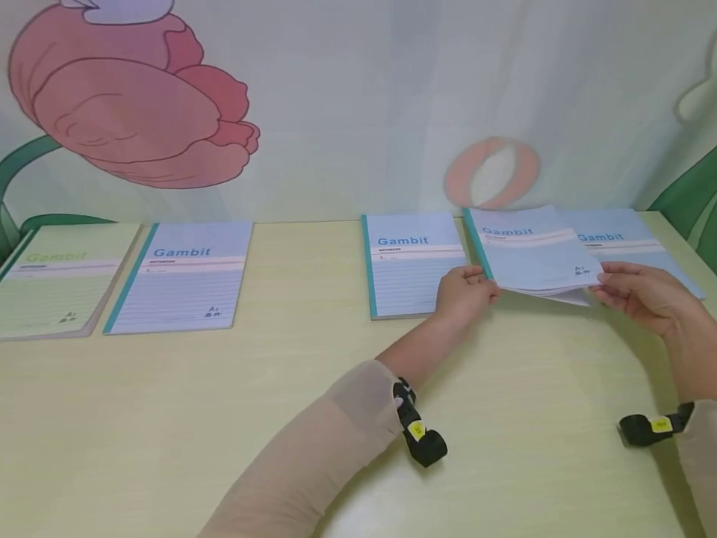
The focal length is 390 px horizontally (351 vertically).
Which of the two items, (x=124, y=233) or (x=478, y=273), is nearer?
(x=478, y=273)

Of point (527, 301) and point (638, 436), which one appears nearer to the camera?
point (638, 436)

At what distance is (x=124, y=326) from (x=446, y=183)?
1.531 feet

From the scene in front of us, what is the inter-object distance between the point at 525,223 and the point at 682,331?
0.893 feet

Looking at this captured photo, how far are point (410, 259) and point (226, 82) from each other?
1.043ft

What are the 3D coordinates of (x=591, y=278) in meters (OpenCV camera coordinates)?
(0.278, 0.013, 0.436)

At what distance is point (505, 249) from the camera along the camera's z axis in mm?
502

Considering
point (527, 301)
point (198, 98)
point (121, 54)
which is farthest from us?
point (527, 301)

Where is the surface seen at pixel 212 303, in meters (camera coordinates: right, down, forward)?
(-0.182, 0.049, 0.509)

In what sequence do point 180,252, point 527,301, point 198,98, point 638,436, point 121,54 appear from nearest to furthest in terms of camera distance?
point 638,436 → point 121,54 → point 198,98 → point 527,301 → point 180,252

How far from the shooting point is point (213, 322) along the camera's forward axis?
49.3 cm

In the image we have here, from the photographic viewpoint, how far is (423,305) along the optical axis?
1.618 feet

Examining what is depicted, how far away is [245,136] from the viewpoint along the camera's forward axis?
49.3 centimetres

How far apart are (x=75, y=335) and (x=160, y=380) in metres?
0.13

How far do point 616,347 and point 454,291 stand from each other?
0.779 ft

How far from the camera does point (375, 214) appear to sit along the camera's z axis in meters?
0.62

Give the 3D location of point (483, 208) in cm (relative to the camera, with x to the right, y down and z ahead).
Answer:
(20.1, -10.8, 60.1)

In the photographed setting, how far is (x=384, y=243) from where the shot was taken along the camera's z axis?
1.840ft

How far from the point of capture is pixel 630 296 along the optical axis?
0.43 metres

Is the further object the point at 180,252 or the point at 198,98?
the point at 180,252

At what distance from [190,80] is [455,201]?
380 mm

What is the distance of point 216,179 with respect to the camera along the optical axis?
1.791 feet

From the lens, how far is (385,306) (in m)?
0.49
